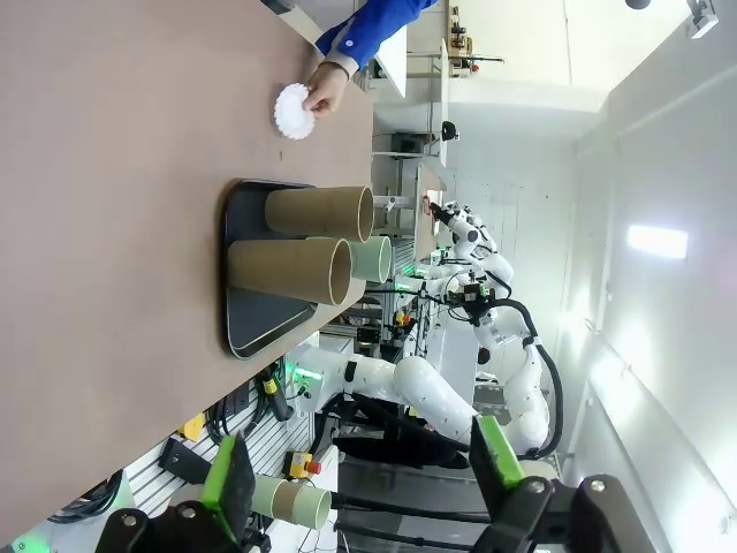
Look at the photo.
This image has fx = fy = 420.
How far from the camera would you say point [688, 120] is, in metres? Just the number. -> 2.26
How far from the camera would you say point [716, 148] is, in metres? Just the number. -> 1.93
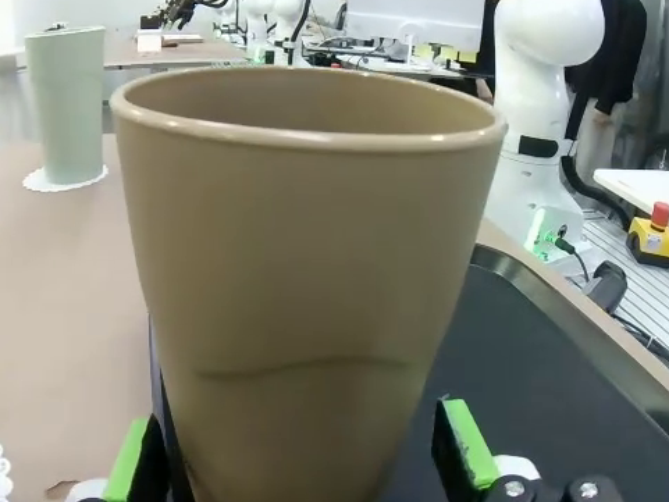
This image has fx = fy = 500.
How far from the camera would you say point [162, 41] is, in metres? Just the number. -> 2.07
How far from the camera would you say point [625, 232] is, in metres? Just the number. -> 0.85
